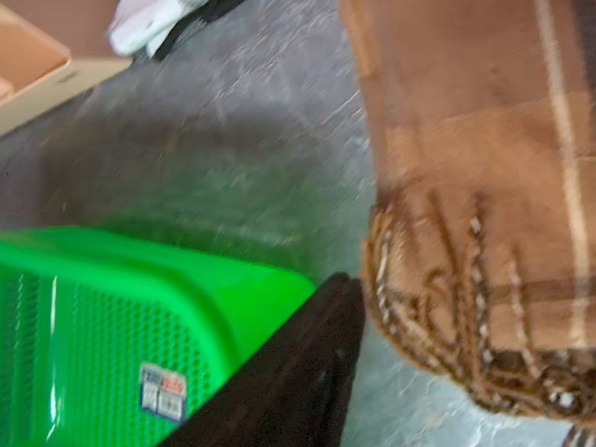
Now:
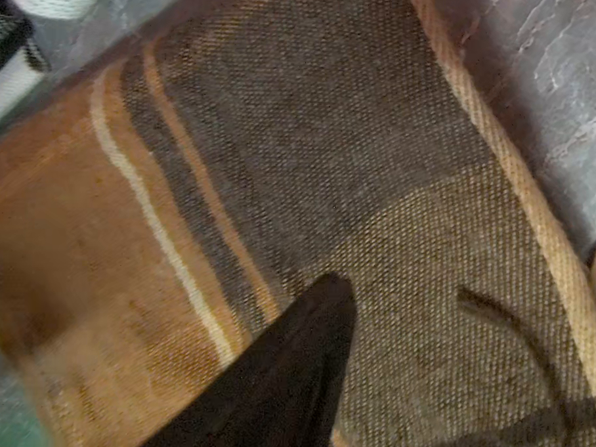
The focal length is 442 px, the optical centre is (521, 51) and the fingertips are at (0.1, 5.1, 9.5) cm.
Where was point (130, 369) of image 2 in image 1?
[474, 122]
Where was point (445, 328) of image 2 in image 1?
out of view
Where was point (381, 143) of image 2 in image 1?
out of view
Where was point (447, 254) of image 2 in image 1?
out of view
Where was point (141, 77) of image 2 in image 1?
out of view
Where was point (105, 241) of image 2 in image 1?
[492, 16]
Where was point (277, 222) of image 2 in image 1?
out of view
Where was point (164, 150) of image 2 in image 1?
out of view
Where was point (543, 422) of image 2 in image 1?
out of view
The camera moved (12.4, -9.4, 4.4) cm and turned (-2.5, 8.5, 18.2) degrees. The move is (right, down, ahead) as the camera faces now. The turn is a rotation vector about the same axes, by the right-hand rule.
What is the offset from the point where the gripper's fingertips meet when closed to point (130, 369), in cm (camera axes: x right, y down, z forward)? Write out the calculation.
In image 1: (474, 122)
Lens distortion: small
With the camera's turn undone = (474, 122) rotated by (2.5, -8.5, -18.2) degrees = (430, 126)
Disparity in x = 430 - 130 = 300 px
Pixels from centre = 430 - 521 = -91 px
Depth = (focal length · move right - pixels from centre · move ahead) / disparity = (442 · 12.4 - (-91) · 4.4) / 300 = (5480.8 - (-400.4)) / 300 = 5881.2 / 300 = 19.6 cm
Right of the camera ≈ -17.4 cm
Down from the camera ≈ 13.2 cm
Offset = (right, down, depth) - fingertips = (-17.4, 13.2, 19.6) - (0.1, 5.1, 9.5) = (-17.5, 8.1, 10.1) cm
Between the fingers? no
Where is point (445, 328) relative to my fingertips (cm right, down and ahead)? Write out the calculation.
In image 1: out of view, so can't triangulate
Depth by eye ≈ 16.5 cm
Right of the camera ≈ -2.8 cm
Down from the camera ≈ 9.7 cm
Offset = (right, down, depth) - fingertips = (-2.8, 9.7, 16.5) - (0.1, 5.1, 9.5) = (-2.9, 4.6, 7.0) cm
Between the fingers? no
